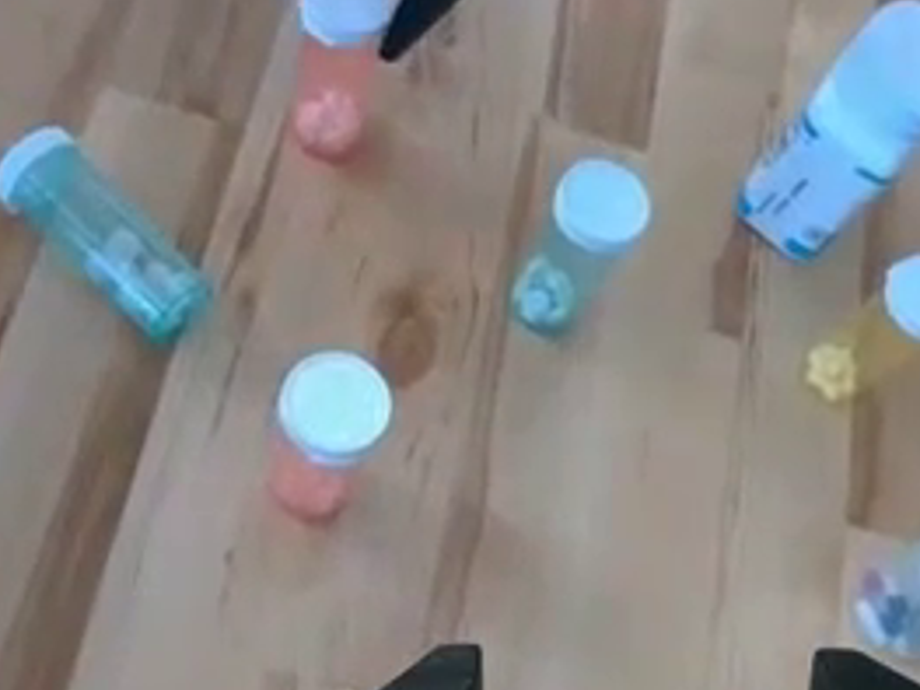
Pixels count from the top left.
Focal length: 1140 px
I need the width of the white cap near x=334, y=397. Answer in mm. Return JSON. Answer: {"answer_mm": 28}
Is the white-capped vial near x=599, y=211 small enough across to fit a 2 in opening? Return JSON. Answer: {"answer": true}
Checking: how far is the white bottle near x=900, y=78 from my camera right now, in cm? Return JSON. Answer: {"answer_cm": 34.4}
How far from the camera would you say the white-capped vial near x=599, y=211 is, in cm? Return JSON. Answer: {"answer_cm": 31.9}
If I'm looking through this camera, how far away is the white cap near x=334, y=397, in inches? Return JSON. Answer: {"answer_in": 10.8}
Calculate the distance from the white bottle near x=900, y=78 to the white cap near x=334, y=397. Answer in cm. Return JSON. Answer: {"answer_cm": 20.2}
